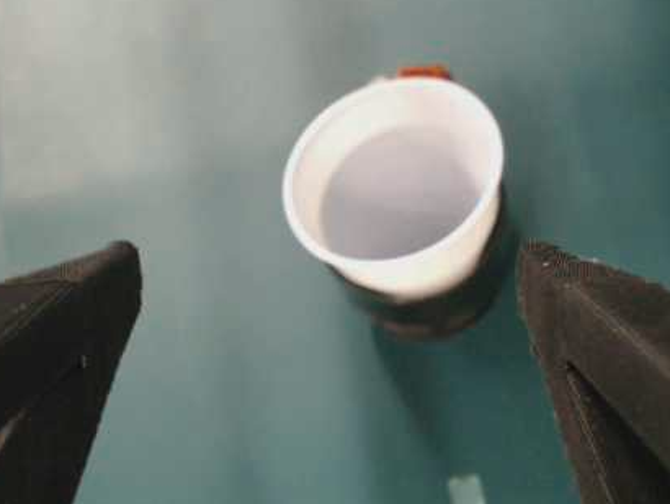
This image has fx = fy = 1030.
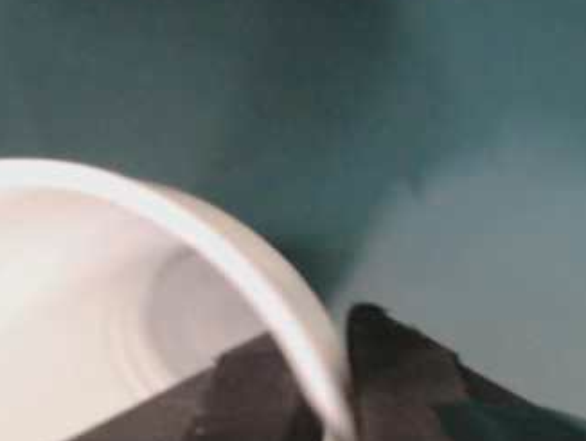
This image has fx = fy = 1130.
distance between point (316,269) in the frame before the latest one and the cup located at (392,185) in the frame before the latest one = 3in
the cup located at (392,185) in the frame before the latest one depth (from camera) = 16in
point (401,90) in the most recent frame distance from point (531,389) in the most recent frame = 2in
